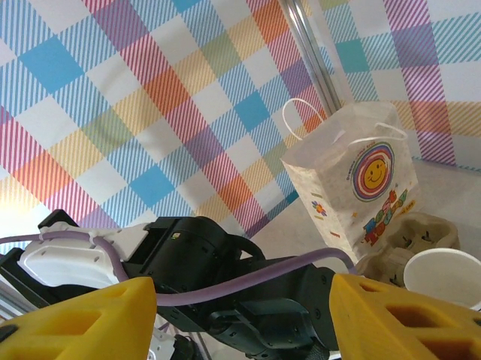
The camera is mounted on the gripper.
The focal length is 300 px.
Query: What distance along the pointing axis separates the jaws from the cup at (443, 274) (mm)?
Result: 215 mm
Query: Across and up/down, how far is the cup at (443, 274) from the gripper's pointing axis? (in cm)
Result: 26.0 cm right; 19.8 cm down
